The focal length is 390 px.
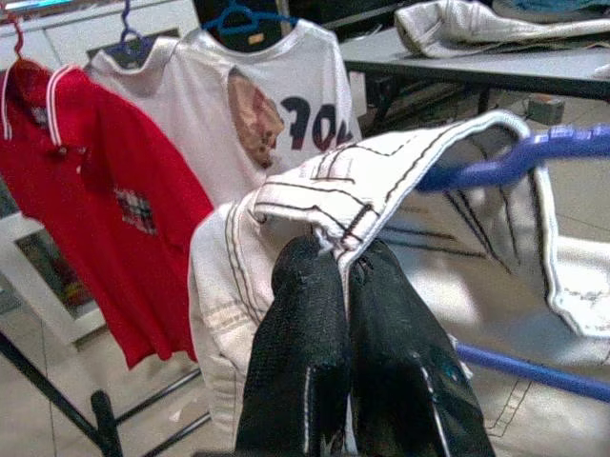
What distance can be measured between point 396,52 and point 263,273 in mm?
717

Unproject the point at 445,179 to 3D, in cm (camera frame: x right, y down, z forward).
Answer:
(3.3, -1.2, 9.3)

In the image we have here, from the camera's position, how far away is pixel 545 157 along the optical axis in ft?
0.252

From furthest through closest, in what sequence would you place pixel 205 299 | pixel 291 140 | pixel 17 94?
pixel 291 140, pixel 17 94, pixel 205 299

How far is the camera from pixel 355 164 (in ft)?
0.308

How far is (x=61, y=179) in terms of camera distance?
0.603m

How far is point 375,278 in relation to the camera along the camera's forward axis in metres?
0.074

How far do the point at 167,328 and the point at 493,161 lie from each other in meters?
0.839

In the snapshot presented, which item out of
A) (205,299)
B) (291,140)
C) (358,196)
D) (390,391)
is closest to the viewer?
(390,391)

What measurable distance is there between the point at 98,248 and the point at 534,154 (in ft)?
2.469

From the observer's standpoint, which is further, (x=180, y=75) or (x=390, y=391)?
(x=180, y=75)

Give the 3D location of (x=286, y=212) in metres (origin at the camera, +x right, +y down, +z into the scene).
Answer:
(-0.006, -0.004, 0.095)

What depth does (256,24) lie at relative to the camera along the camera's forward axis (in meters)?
0.665

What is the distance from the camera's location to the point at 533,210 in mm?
90

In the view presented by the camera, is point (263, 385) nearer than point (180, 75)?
Yes

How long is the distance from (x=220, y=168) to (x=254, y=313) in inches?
23.31

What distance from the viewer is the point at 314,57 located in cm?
68.2

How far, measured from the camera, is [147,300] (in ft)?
2.514

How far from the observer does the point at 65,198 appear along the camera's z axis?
63.2 centimetres

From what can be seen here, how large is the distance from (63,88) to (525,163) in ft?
1.948

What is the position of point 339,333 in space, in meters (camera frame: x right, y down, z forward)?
(0.005, 0.017, 0.062)

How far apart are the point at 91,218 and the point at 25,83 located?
22.1cm
